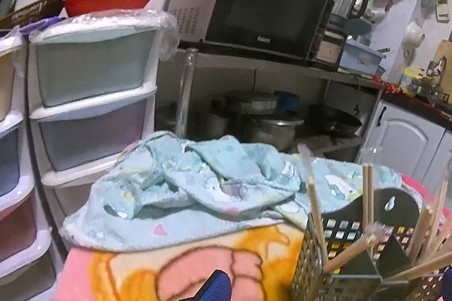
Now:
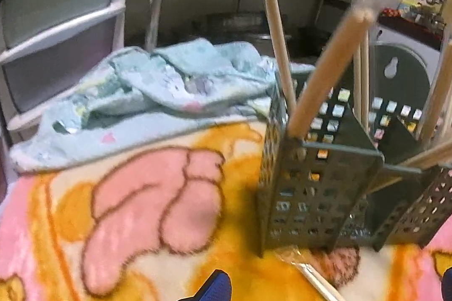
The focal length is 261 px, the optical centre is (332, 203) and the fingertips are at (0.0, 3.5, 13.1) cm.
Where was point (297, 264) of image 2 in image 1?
out of view
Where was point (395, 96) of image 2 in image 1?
[392, 223]
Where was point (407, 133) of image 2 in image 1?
[400, 250]
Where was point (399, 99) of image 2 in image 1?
[395, 224]
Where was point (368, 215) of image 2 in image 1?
out of view
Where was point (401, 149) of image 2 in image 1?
[395, 264]
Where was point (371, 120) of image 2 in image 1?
[375, 239]
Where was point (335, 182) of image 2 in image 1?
[350, 293]
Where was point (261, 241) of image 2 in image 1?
out of view
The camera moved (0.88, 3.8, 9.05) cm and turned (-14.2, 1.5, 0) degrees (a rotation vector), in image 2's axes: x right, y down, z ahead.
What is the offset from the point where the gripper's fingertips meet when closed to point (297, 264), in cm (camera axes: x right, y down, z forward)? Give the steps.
Match in image 1: out of view, so can't triangulate
Depth by eye ≈ 20.1 cm
Right of the camera = (x - centre x) × depth / focal length = (297 - 332) × 20.1 / 261 = -2.7 cm
Down from the camera = (y - centre y) × depth / focal length = (264 - 203) × 20.1 / 261 = 4.7 cm
Offset = (right, down, depth) - fingertips = (-2.7, 4.7, 20.1) - (0.0, 3.5, 13.1) = (-2.7, 1.2, 7.0) cm
Is that point where the fingertips would close? no
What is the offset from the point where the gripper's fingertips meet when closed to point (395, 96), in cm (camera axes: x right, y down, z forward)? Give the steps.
Match in image 1: (392, 223)
Lens distortion: too large to triangulate
Depth by eye ≈ 20.2 cm
Right of the camera ≈ 5.3 cm
Down from the camera ≈ -9.1 cm
Offset = (right, down, depth) - fingertips = (5.3, -9.1, 20.2) - (0.0, 3.5, 13.1) = (5.3, -12.6, 7.1) cm
Is that point where the fingertips would close? no
